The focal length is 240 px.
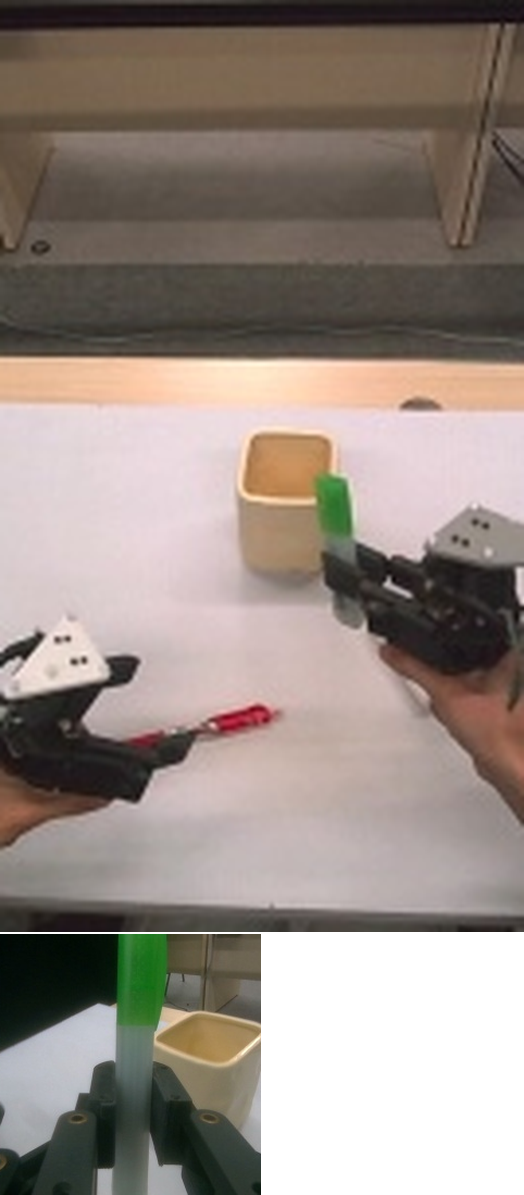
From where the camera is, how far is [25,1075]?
1.293 feet

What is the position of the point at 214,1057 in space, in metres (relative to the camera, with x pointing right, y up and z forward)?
(0.092, 0.008, 0.271)

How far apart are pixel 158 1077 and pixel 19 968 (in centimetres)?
80.2

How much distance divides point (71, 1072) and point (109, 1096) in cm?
32.4

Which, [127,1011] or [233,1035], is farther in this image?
[233,1035]

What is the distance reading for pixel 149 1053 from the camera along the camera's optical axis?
0.285 feet

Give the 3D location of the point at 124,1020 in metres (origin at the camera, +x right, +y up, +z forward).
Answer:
(-0.002, 0.016, 0.084)

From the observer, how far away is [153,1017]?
84 millimetres

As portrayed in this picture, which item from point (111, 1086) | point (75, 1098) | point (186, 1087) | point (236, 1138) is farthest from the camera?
point (75, 1098)

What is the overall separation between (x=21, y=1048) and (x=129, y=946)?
455mm

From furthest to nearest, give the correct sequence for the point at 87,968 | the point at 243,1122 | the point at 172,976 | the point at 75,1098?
1. the point at 172,976
2. the point at 87,968
3. the point at 75,1098
4. the point at 243,1122

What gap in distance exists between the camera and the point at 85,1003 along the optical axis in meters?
1.020

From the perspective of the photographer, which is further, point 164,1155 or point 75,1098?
point 75,1098

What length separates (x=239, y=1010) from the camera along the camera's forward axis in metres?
1.928

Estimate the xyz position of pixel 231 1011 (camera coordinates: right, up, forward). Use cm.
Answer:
(78.1, 41.3, 192.1)

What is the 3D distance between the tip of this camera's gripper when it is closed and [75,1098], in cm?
23.9

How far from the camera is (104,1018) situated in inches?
21.25

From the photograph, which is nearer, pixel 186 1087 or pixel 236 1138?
pixel 236 1138

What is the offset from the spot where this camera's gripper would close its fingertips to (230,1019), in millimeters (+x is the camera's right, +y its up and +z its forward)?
(99, 51, 130)

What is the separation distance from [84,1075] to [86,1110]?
0.308m

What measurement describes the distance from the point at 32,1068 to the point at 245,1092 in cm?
33.8

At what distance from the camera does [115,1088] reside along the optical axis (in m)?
0.084

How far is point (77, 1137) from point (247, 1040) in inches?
8.63

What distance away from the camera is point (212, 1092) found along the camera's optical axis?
199 millimetres

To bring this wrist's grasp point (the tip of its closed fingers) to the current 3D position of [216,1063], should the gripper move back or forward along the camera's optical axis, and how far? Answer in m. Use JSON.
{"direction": "forward", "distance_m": 0.073}

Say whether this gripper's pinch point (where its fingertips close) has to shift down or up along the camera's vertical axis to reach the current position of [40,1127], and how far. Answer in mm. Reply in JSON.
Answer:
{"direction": "down", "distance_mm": 75}

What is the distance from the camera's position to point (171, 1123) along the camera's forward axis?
76mm
